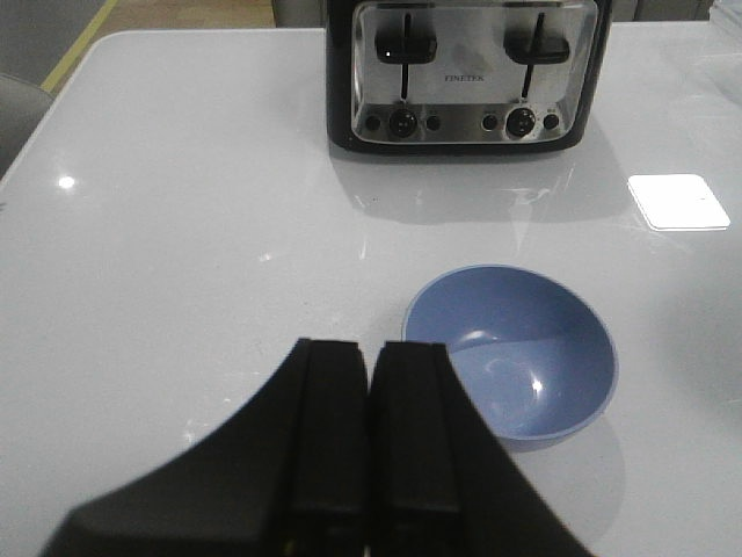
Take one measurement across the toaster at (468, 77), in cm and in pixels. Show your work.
Actual size ≈ 25.5 cm
Edge pixels: (327, 77), (597, 77)
Size in pixels = 597 - 327 = 270 px
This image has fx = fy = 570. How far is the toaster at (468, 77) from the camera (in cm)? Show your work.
Distance = focal length · actual size / size in pixels = 570 · 25.5 / 270 = 53.8 cm
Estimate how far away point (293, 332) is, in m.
0.441
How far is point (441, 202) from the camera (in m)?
0.553
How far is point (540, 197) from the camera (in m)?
0.558
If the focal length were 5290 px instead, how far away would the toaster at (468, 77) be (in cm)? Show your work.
Distance = focal length · actual size / size in pixels = 5290 · 25.5 / 270 = 499.6 cm
